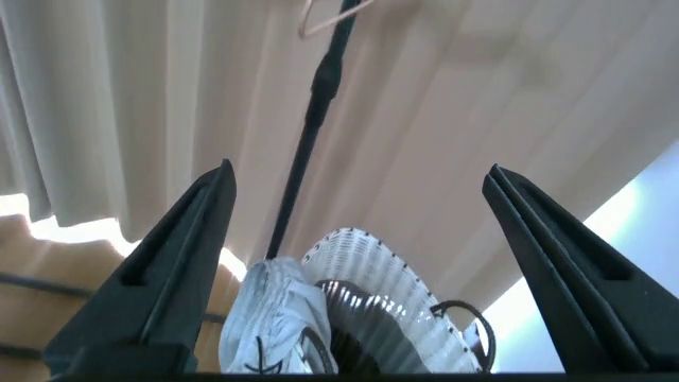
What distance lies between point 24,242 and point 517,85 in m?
1.28

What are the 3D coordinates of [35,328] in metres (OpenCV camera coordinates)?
(-0.694, 0.313, 0.795)

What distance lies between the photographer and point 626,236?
74.8cm

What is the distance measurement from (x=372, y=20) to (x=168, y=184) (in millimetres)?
671

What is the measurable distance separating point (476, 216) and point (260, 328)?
661 mm

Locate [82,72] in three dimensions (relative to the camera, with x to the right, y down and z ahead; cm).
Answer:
(-54.0, -25.6, 73.0)

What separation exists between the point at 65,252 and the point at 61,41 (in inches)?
22.15

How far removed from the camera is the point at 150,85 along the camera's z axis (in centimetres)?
74.4

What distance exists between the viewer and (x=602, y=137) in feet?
2.42

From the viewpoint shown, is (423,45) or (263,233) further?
(263,233)

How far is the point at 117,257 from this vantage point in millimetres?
975

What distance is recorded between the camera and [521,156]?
80.7cm

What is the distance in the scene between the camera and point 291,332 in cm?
50.2

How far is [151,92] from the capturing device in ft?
2.48

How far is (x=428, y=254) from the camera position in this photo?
1024mm

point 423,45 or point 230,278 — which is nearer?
point 423,45

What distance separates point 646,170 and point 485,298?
549mm

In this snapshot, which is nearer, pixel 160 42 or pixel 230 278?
pixel 160 42

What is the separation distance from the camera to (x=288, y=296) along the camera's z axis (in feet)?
1.63

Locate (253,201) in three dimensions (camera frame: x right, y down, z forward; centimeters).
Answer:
(-24.1, 2.4, 100.6)

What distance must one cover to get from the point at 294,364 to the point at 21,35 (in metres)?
0.80
